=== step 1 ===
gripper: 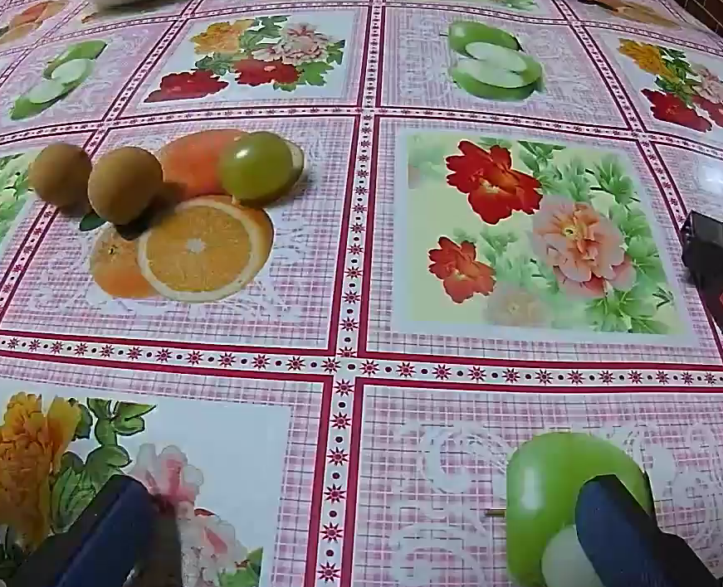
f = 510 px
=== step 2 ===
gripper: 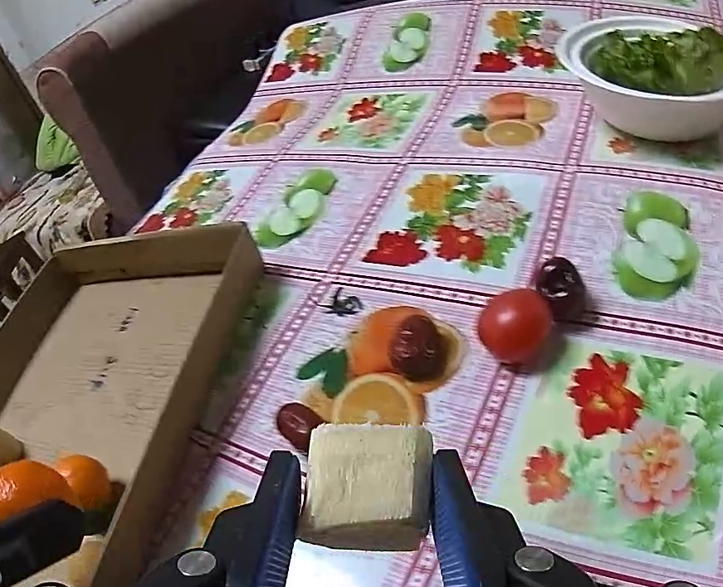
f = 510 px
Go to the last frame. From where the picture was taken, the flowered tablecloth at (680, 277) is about 226 millimeters away.
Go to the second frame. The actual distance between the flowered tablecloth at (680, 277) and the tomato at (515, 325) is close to 101 millimeters.
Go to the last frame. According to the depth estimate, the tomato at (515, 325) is 212 millimeters from the camera.
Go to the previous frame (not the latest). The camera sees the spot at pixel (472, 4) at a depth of 282 millimeters.
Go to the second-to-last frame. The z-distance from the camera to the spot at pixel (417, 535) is 103 millimeters.
